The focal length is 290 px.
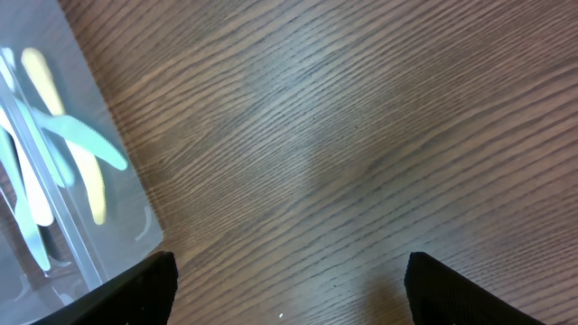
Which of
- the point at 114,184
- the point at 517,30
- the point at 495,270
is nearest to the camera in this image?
the point at 517,30

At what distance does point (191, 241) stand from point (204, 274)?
0.119 feet

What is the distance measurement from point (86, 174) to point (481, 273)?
36.6 centimetres

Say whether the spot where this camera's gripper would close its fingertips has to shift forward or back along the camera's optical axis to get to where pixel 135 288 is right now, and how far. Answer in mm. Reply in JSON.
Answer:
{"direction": "back", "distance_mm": 23}

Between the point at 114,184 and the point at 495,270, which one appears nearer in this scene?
the point at 495,270

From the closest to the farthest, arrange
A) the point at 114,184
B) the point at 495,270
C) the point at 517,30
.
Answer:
the point at 517,30, the point at 495,270, the point at 114,184

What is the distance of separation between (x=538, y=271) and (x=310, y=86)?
0.239 meters

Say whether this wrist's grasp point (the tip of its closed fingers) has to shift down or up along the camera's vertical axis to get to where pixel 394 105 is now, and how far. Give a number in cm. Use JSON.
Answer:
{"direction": "up", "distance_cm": 8.0}

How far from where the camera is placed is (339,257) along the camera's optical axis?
263 mm

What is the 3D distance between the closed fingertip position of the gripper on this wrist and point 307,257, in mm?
182

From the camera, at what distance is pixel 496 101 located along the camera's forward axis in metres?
0.221

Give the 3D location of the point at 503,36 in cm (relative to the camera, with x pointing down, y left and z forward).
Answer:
(-9.2, -15.9, 21.3)

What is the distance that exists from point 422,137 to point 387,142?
0.087 feet

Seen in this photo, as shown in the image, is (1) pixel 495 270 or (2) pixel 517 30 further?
(1) pixel 495 270

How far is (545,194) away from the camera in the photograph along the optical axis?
22.5cm

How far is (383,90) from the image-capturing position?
0.233 metres

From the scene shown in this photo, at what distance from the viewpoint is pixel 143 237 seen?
0.968ft

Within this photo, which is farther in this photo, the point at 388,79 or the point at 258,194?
the point at 258,194

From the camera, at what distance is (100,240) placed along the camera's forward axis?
30.5 centimetres

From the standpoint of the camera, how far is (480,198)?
23.4 centimetres

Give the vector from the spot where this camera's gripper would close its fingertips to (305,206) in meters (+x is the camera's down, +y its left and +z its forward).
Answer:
(0.005, -0.017, 0.165)

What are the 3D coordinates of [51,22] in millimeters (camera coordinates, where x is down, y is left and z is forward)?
(-131, 221, 273)

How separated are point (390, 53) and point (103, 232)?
32.2 cm

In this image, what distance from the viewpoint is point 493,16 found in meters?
0.212

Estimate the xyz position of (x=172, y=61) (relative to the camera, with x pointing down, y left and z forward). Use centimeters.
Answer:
(-8.9, 10.1, 25.9)

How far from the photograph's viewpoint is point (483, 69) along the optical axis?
21.9 centimetres

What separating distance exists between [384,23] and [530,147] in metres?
0.147
